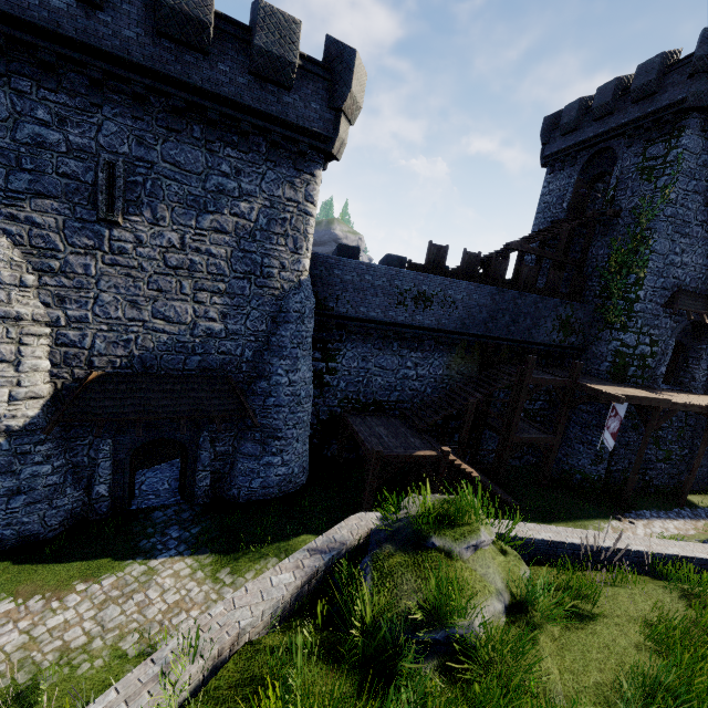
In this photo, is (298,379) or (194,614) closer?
(194,614)

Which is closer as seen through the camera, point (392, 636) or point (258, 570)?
point (392, 636)

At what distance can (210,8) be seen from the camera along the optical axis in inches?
387

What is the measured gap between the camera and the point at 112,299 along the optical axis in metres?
11.3

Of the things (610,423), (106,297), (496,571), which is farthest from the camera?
(610,423)

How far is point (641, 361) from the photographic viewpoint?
2006 cm

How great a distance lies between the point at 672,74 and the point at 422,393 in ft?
67.5

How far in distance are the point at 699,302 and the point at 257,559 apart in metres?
25.5

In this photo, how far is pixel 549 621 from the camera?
5270mm

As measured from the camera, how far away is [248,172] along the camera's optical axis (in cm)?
1216

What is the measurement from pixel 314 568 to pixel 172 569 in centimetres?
780

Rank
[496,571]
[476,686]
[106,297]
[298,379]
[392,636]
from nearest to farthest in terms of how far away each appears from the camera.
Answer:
1. [476,686]
2. [392,636]
3. [496,571]
4. [106,297]
5. [298,379]

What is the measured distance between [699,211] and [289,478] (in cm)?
2474

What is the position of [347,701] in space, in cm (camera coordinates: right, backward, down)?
(-7, -391, 384)

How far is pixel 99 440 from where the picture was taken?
1209 cm

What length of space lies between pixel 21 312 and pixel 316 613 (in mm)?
11422

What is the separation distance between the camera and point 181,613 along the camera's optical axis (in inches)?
380

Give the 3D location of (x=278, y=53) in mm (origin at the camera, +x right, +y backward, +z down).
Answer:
(-2318, -10828, -9187)

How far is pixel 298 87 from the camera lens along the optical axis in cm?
1179

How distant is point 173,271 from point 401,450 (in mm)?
10339

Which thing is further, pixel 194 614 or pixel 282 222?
pixel 282 222

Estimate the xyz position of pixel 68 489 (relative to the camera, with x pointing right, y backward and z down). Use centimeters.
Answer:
(-951, -1177, 451)

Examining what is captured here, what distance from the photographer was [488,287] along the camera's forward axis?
18.5m
